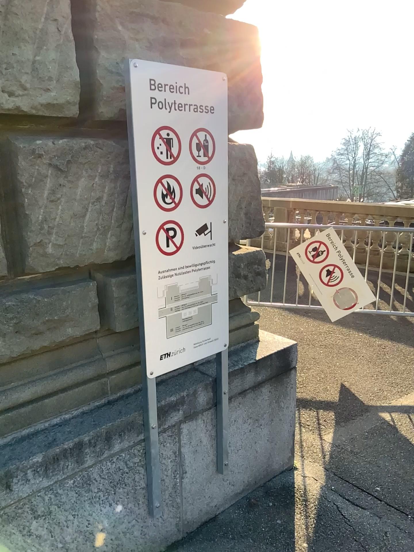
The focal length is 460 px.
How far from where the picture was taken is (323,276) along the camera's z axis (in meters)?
4.38

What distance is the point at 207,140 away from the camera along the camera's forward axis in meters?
1.72

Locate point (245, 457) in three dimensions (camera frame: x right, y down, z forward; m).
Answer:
(0.19, 0.92, 2.24)

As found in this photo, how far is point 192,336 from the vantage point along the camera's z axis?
71.7 inches

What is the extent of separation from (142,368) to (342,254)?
3.09 m

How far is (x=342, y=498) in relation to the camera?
2.29 m

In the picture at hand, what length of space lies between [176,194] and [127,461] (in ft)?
3.46

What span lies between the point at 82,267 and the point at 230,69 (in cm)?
107

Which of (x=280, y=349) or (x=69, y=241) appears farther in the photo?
(x=280, y=349)

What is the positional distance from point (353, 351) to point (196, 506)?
2687 mm

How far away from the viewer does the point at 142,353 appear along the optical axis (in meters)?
1.69

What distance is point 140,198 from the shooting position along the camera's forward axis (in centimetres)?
153

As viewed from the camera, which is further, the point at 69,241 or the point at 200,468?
the point at 200,468

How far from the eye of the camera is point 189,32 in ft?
5.86

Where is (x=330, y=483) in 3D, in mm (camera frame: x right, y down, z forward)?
(647, 1114, 2395)

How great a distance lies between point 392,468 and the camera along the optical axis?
8.32ft

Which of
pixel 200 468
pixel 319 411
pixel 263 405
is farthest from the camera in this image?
pixel 319 411

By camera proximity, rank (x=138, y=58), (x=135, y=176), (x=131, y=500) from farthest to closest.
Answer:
(x=131, y=500), (x=138, y=58), (x=135, y=176)

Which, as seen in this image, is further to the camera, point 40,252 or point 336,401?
point 336,401

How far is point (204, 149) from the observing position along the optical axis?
1714mm

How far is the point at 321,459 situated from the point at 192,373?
3.77 ft

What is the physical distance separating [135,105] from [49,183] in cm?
39

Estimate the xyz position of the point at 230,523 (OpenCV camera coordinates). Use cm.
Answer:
(11, 116, 210)
